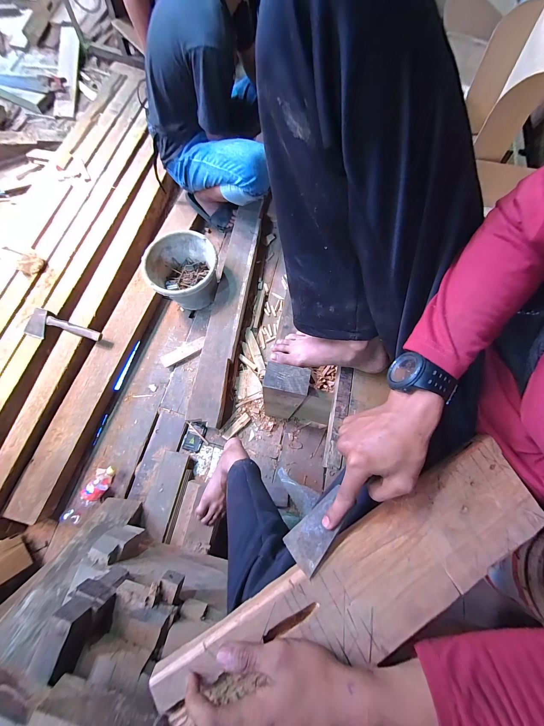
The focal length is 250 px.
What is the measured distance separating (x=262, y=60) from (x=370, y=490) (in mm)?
439

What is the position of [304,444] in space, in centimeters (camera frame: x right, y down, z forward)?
(12.4, 30.7, 96.2)

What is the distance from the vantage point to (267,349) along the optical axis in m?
1.072

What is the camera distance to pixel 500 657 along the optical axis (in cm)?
24.3

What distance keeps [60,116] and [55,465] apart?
73.08 inches

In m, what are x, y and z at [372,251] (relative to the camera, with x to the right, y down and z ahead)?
(0.117, -0.129, 0.294)

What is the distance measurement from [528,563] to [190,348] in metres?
1.203

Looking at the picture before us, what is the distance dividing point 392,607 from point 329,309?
386mm

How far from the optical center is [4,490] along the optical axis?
2.541 ft

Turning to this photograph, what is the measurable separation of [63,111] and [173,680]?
2.331m

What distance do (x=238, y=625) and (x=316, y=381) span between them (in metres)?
0.711

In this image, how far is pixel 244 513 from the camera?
47.6cm

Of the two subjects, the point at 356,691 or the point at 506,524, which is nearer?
the point at 356,691

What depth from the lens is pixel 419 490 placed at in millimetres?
316

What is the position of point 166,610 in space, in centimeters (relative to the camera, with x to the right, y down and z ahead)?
(-16.0, 37.5, 38.4)

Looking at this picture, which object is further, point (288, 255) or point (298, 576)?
point (288, 255)

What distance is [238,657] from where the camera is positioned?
0.816ft

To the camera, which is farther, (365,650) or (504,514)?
(504,514)

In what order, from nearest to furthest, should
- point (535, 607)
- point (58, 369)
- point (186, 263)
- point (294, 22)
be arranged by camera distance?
point (294, 22)
point (535, 607)
point (58, 369)
point (186, 263)

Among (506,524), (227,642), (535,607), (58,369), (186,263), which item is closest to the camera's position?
(227,642)

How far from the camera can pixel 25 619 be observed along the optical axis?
0.502 meters

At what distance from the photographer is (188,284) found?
1.055 meters

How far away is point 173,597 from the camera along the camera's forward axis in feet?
1.341
